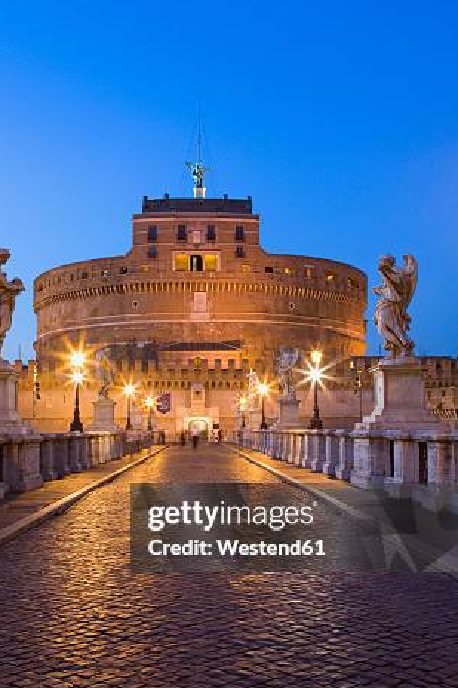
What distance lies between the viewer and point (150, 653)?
15.0 feet

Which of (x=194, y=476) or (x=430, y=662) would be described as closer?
(x=430, y=662)

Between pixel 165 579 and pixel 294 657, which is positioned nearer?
pixel 294 657

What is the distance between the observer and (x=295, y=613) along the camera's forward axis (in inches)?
220

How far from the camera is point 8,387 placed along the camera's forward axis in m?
14.7

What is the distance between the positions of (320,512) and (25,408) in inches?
2747

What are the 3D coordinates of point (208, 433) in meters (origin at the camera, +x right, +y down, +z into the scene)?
(-1.96, 8.49, 78.27)

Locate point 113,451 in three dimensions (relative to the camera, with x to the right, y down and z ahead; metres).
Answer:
(-4.17, 3.88, 29.76)

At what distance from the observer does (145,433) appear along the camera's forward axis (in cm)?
5499

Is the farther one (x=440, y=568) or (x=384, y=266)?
(x=384, y=266)

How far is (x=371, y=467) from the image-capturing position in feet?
46.5

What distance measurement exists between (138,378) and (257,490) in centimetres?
6395

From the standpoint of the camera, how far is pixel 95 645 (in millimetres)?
4739

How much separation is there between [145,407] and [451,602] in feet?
239

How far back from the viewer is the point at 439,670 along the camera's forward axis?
4.31m

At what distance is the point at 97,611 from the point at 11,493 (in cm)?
854

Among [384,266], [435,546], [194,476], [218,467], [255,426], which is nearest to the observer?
[435,546]

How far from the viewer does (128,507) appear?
1248cm

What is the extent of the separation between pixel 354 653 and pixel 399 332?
10.5m

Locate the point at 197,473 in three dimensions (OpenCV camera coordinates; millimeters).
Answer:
(-814, 3397, 21633)

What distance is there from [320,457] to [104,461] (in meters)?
8.89

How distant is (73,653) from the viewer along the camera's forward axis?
4583 mm

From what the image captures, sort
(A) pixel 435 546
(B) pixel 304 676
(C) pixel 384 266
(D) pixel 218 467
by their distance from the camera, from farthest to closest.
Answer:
(D) pixel 218 467
(C) pixel 384 266
(A) pixel 435 546
(B) pixel 304 676
